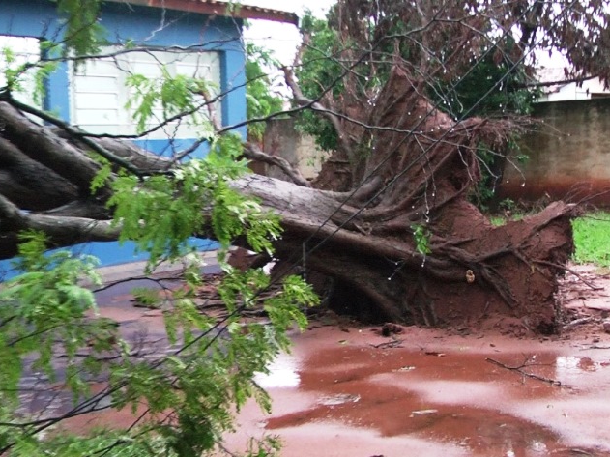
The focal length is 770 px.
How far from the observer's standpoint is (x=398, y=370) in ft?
22.3

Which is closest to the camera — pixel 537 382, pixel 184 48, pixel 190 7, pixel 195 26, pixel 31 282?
pixel 31 282

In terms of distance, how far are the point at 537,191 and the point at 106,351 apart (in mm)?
16440

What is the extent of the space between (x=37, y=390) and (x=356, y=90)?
6.85m

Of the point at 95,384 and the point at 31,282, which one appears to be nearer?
the point at 31,282

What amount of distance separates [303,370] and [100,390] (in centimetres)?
330

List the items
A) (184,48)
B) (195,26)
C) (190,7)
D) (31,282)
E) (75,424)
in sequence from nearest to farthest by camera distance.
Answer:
(31,282) → (184,48) → (75,424) → (190,7) → (195,26)

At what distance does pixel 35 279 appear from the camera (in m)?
2.90

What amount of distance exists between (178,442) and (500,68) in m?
14.1

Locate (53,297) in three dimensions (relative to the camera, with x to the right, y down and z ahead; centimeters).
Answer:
(-92, 25, 285)

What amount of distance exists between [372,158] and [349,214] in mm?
735

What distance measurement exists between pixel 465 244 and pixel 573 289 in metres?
1.88

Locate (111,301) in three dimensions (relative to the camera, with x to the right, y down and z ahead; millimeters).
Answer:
(-2602, 989, 10466)

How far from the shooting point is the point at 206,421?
3.34 metres

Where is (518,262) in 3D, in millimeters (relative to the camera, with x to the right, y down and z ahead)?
(2253, 357, 8101)

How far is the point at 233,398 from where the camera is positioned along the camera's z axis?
135 inches

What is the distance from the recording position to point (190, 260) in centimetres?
347

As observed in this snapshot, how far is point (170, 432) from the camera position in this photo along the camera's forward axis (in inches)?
131

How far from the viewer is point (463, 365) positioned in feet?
22.5

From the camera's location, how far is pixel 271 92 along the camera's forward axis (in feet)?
21.5

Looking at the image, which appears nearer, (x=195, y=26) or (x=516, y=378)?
(x=516, y=378)

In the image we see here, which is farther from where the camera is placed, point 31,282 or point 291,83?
point 291,83

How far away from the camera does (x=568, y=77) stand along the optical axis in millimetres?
16148
